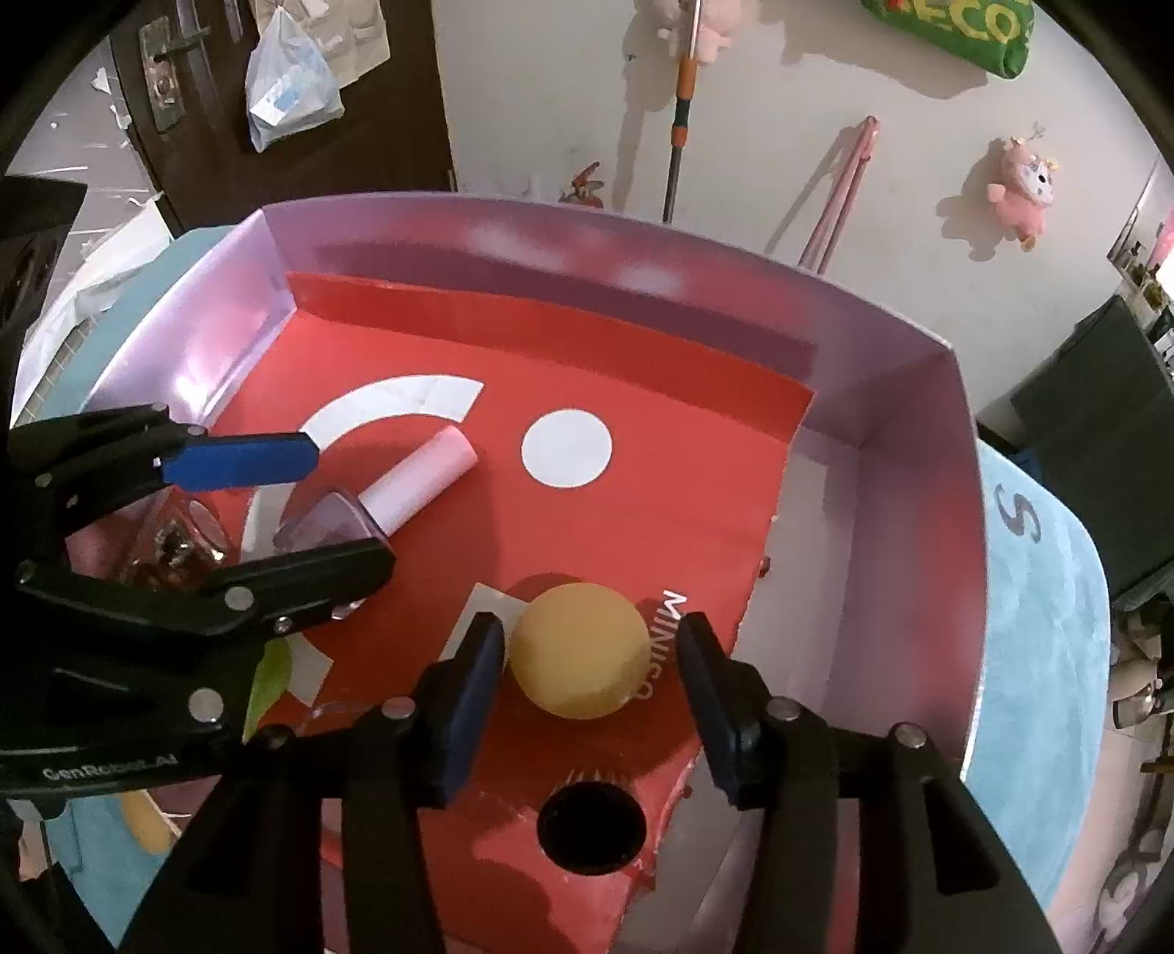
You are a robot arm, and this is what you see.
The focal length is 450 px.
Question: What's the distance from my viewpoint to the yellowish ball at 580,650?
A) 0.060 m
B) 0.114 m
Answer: B) 0.114 m

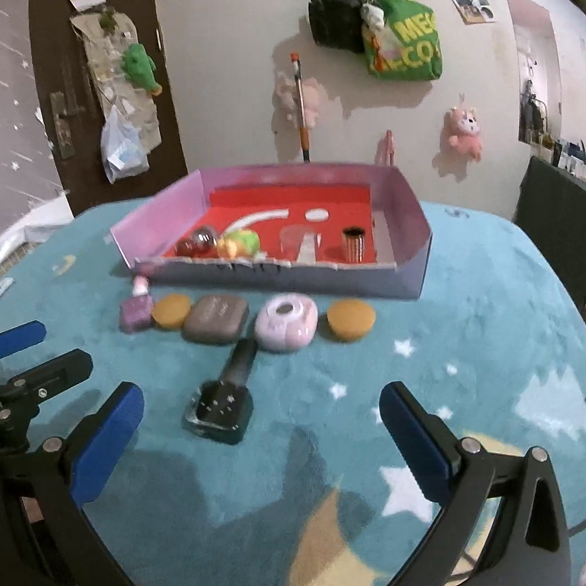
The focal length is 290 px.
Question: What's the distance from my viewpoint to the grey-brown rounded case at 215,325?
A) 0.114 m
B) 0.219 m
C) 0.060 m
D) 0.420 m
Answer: B) 0.219 m

